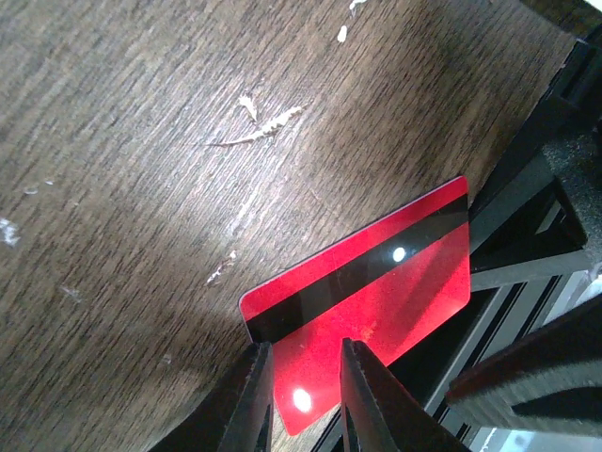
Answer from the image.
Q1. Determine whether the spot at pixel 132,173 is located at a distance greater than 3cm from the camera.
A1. yes

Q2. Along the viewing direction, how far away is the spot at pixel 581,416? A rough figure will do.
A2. 9cm

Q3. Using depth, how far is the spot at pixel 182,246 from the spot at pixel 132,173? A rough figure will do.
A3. 2cm

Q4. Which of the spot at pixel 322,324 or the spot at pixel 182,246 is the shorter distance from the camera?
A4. the spot at pixel 182,246

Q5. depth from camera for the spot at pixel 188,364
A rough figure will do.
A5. 9cm

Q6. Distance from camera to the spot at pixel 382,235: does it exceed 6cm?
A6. yes

